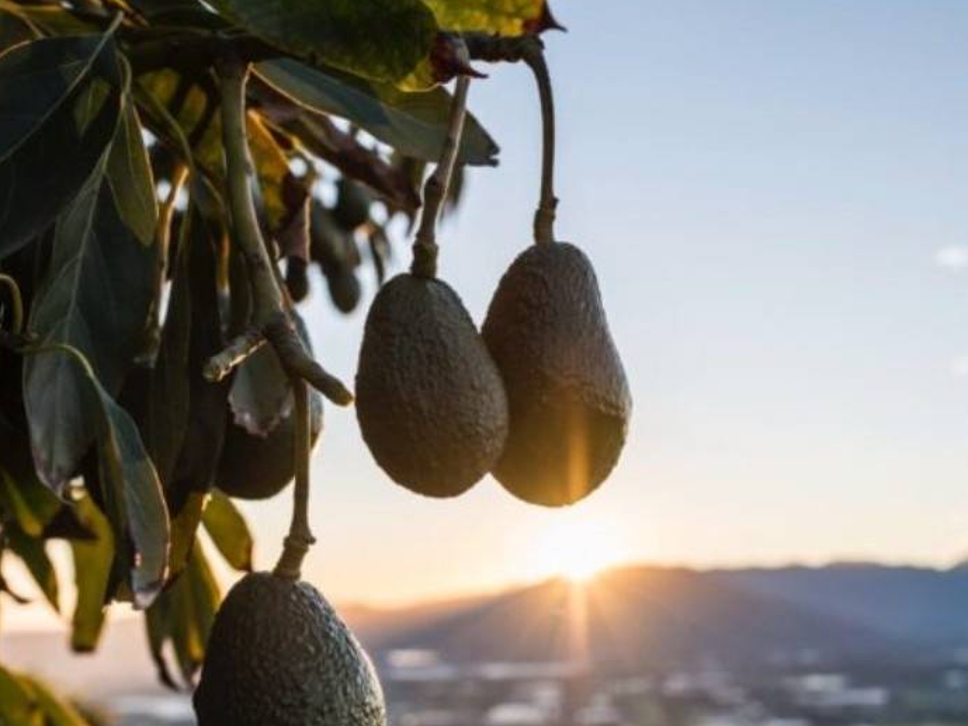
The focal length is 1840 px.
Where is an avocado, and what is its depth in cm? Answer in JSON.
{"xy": [288, 709], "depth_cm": 67.4}
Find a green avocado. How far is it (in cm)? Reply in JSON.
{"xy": [557, 377], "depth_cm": 75.8}
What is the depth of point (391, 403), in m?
0.702
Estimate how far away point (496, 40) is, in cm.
71.6
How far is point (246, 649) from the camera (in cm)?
67.6
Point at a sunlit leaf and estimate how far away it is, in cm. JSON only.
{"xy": [93, 305], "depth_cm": 71.8}
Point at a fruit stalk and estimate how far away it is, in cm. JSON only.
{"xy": [257, 257], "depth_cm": 63.6}
